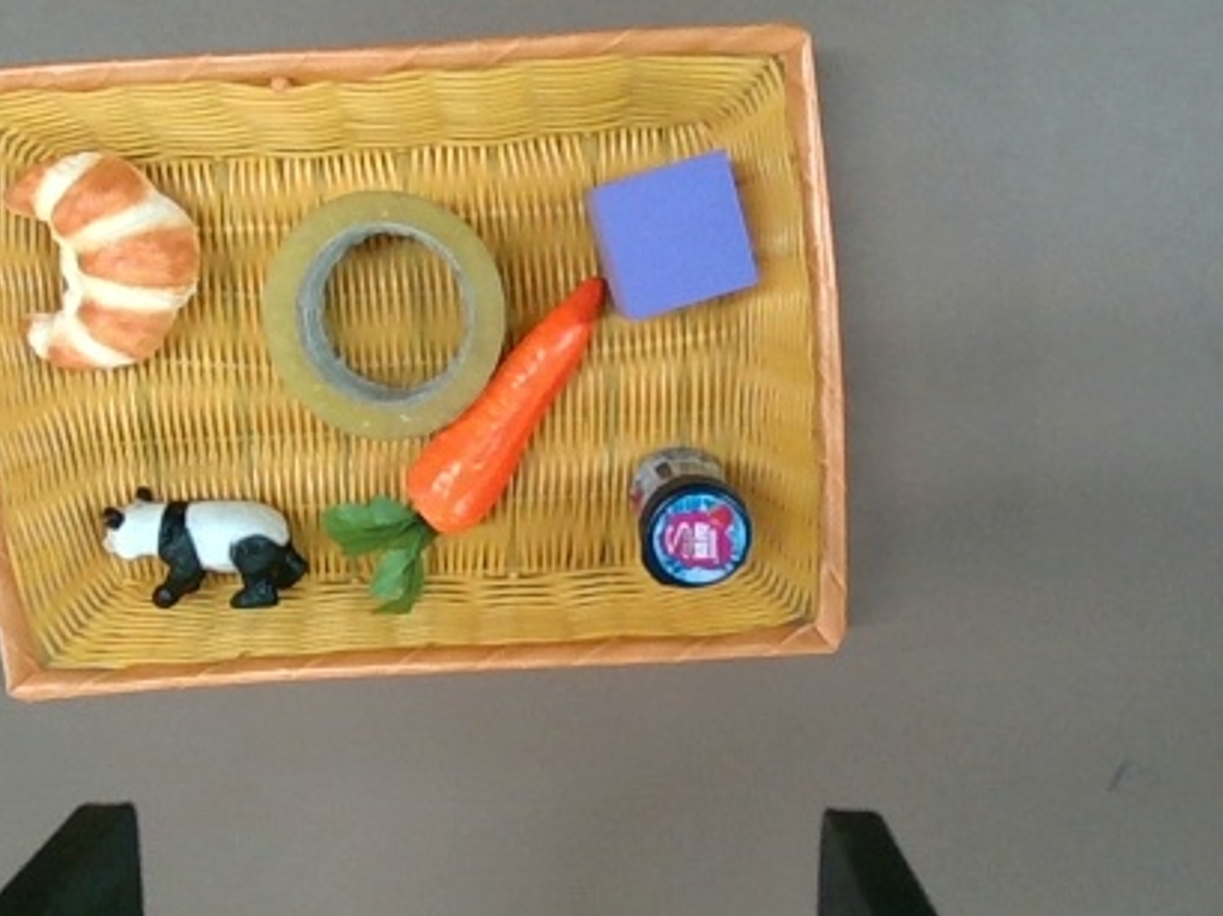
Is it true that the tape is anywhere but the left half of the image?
no
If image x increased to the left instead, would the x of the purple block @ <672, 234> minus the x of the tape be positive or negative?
negative
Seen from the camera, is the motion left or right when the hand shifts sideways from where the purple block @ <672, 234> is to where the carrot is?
left
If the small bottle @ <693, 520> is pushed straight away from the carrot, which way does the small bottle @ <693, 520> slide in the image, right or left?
right
